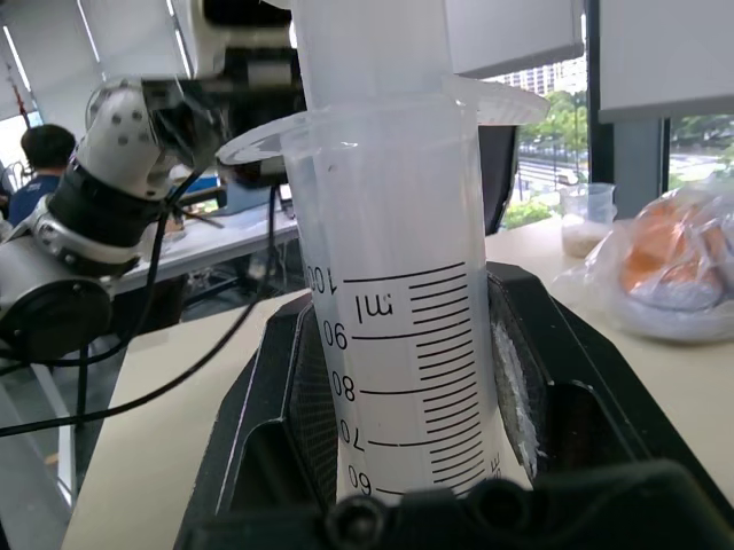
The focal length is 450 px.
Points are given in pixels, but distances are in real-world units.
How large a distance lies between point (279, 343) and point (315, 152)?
0.03 metres

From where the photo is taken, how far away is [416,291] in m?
0.08

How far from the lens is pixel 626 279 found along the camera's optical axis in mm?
437

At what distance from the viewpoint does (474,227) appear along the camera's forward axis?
0.08 metres

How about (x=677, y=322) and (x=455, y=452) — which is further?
(x=677, y=322)

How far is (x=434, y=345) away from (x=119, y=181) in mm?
262

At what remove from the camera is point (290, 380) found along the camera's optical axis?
6.8 centimetres

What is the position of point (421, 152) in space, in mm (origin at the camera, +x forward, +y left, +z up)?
(75, -10, 20)

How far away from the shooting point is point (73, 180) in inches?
10.71

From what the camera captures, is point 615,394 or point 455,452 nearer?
point 615,394

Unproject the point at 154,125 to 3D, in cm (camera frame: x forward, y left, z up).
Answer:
(25.1, 11.5, 8.3)

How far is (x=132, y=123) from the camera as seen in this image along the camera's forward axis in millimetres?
251

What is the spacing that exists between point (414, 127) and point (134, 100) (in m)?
0.23

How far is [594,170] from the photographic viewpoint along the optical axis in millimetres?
938

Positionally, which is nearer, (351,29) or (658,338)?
(351,29)

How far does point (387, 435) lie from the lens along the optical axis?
8.3 centimetres

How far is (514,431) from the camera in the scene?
0.258 ft

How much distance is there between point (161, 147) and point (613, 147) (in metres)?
0.93

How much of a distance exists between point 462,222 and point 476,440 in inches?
1.62

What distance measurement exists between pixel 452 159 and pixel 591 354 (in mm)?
38

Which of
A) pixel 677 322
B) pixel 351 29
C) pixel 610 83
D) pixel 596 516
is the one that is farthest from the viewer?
pixel 610 83

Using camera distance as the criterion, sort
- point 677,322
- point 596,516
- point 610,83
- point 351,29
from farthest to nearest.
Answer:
point 610,83, point 677,322, point 351,29, point 596,516

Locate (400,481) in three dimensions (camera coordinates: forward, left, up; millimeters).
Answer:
(85, -8, -39)
